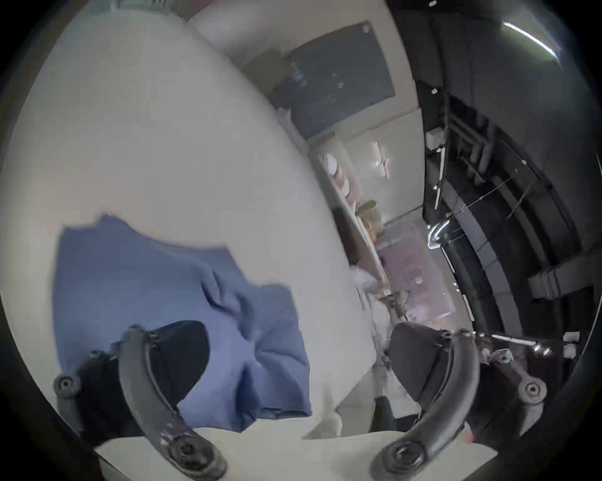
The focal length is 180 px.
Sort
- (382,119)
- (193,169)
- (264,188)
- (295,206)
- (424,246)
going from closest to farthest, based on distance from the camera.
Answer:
(193,169) → (264,188) → (295,206) → (382,119) → (424,246)

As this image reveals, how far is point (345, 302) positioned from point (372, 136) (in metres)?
3.38

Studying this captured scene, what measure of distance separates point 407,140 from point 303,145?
3.30 meters

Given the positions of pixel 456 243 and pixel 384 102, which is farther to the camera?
pixel 456 243

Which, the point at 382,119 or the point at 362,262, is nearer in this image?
the point at 362,262

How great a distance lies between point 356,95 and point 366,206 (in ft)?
9.49

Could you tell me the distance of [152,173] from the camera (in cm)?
13.8

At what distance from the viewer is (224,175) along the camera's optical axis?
10.17 inches

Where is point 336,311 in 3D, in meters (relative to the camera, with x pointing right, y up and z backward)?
(0.104, -0.210, -0.493)

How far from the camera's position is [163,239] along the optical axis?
133 mm

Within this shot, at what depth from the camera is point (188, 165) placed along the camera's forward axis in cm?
19.2

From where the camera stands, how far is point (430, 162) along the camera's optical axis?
3393mm

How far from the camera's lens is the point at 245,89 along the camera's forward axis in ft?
1.93

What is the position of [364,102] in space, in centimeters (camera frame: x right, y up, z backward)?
(105.9, 230.1, -227.9)

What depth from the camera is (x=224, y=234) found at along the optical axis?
0.710ft

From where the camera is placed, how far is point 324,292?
1.543 ft

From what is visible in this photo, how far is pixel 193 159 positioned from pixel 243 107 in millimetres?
416

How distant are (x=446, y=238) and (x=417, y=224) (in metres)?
1.84

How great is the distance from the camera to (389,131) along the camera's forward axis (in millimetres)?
2790

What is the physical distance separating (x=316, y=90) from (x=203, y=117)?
275.0 cm

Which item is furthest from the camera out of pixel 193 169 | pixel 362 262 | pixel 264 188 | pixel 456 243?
pixel 456 243

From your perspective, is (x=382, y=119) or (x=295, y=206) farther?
(x=382, y=119)

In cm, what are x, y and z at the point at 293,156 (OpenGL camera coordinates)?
(-4.0, 41.5, -82.2)
